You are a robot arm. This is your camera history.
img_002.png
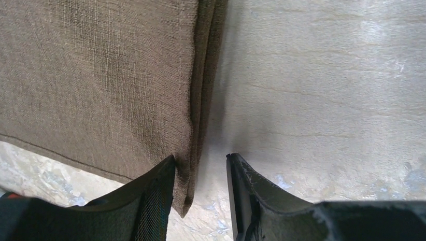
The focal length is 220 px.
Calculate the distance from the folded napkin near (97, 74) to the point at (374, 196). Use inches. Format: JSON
{"estimate_in": 7.6}

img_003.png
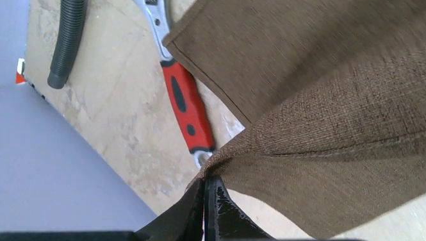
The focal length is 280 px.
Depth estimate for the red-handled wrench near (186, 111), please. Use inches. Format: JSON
{"estimate_in": 11.7}

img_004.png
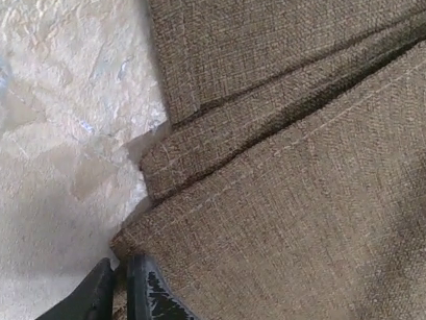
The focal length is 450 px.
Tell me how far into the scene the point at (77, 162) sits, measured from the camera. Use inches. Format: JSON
{"estimate_in": 5.1}

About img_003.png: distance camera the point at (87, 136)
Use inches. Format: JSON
{"estimate_in": 17.3}

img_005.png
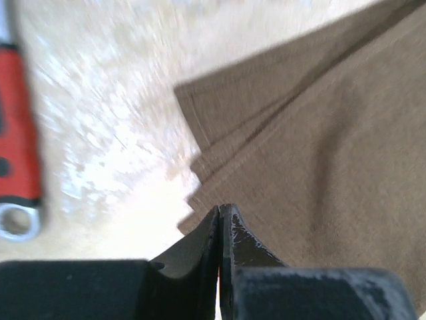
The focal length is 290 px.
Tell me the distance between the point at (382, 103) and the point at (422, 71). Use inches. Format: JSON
{"estimate_in": 1.6}

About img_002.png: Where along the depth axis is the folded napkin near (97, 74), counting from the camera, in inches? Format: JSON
{"estimate_in": 5.5}

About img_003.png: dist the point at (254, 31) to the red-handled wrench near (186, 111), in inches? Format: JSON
{"estimate_in": 4.2}

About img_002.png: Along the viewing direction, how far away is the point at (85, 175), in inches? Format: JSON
{"estimate_in": 8.4}

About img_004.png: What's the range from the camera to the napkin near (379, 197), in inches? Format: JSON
{"estimate_in": 6.6}

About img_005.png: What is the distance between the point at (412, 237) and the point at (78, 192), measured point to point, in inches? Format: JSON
{"estimate_in": 11.2}

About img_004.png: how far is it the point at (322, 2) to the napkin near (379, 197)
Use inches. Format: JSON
{"estimate_in": 2.8}

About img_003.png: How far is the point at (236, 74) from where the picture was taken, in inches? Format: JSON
{"estimate_in": 10.6}

